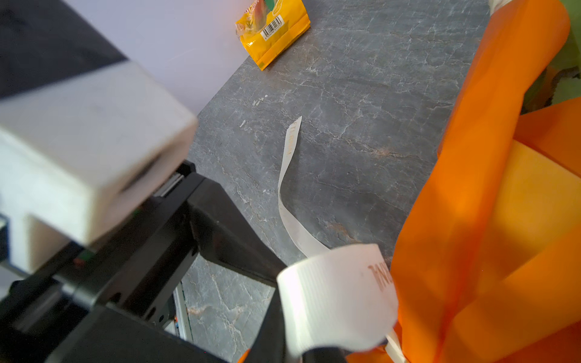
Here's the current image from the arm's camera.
Q1. depth of the point at 446,333
Answer in m. Number only.
A1. 0.119

Q2. depth of the point at 521,299
Answer in m. Number only.
A2. 0.101

Q3. depth of the point at 383,89
Answer in m. Number only.
A3. 0.280

Q4. depth of the point at 346,79
Answer in m. Number only.
A4. 0.319

Q5. depth of the point at 231,115
Answer in m. Number only.
A5. 0.439

Q6. depth of the point at 262,55
Answer in m. Number only.
A6. 0.409

